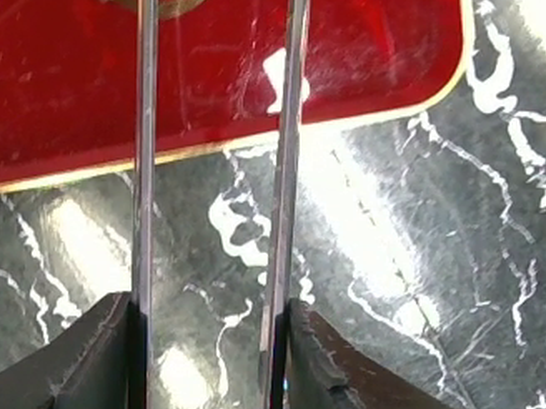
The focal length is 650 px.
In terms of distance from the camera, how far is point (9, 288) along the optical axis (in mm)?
295

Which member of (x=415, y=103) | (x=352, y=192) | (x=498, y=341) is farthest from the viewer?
(x=498, y=341)

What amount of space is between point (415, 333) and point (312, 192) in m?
0.087

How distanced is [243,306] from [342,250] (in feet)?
0.175

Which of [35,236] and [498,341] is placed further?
[498,341]

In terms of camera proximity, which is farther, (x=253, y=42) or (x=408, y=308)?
(x=408, y=308)

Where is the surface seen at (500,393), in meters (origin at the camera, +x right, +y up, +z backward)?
(0.113, -0.095, -0.330)

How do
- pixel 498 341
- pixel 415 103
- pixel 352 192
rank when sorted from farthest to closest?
1. pixel 498 341
2. pixel 352 192
3. pixel 415 103

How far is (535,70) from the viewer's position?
0.985 feet

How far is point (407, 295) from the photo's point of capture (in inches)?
12.39

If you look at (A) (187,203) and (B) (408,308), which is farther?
(B) (408,308)

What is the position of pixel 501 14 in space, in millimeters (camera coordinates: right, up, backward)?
(99, 83, -294)

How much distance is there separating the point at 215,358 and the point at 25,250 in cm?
10.4

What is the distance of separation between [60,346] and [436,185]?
0.231 meters

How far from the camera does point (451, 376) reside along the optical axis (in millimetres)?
325

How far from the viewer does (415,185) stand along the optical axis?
305 mm

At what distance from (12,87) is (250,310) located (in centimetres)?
14.8

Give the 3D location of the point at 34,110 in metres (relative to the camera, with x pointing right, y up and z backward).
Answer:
(-0.105, 0.041, -0.279)

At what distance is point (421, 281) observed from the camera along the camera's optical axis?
1.031ft

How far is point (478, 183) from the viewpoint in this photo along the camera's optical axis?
308 millimetres

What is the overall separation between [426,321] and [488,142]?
0.293 ft

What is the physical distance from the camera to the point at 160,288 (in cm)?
30.2

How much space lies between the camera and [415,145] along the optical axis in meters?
0.301
